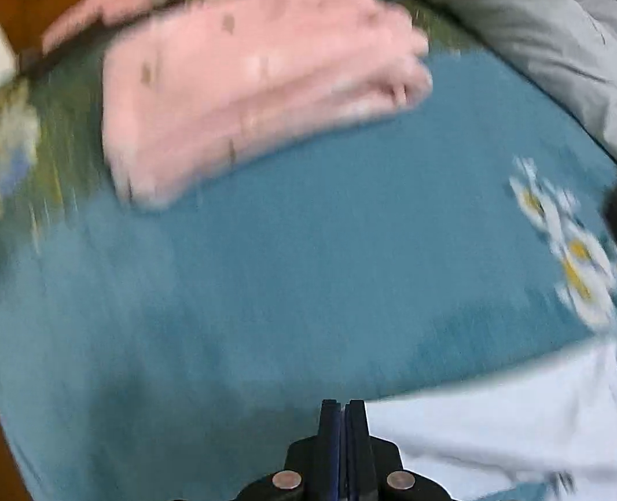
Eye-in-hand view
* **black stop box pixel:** can't see any black stop box
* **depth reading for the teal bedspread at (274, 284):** 24.4 centimetres
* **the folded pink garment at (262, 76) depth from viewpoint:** 27.9 centimetres
